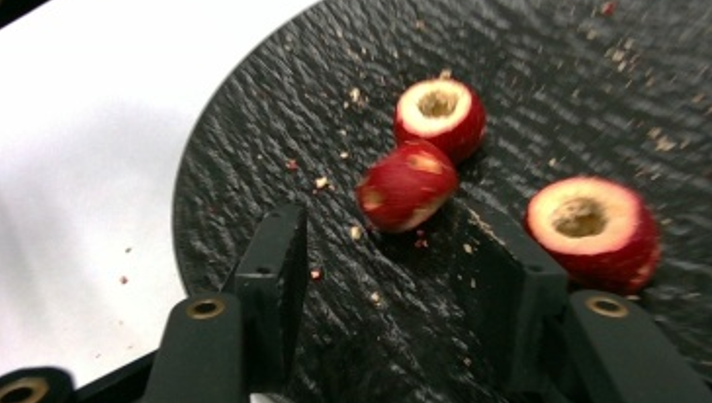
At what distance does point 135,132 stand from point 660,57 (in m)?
0.238

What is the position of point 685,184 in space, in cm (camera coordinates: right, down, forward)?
(9.1, -0.5, 11.8)

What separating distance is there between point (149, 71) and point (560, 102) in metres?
0.235

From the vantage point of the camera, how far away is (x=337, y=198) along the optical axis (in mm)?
151

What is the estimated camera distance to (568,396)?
0.062 meters

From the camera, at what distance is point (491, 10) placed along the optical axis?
182 millimetres

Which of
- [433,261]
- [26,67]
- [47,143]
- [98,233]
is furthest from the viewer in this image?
[26,67]

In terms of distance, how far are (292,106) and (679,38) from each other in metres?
0.142

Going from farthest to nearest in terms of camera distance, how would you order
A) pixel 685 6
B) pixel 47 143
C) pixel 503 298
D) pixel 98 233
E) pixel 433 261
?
pixel 47 143 > pixel 98 233 > pixel 685 6 > pixel 433 261 > pixel 503 298

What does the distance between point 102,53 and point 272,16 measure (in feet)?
0.438

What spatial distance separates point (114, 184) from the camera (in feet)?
0.678

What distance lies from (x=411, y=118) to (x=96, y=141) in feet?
0.614

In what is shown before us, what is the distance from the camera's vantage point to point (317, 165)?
0.532 feet

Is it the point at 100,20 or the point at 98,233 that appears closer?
the point at 98,233

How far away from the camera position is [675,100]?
0.134m

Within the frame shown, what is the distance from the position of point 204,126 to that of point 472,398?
0.463ft

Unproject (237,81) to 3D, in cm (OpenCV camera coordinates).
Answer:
(-5.3, -5.3, 18.8)

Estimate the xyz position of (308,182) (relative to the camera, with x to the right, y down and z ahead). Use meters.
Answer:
(-0.018, -0.007, 0.158)

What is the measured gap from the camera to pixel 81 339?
15.7 cm

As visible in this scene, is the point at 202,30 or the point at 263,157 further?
the point at 202,30

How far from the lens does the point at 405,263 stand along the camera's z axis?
0.424 ft

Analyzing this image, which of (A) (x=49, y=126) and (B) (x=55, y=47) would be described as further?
(B) (x=55, y=47)

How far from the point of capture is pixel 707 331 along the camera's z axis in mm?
92
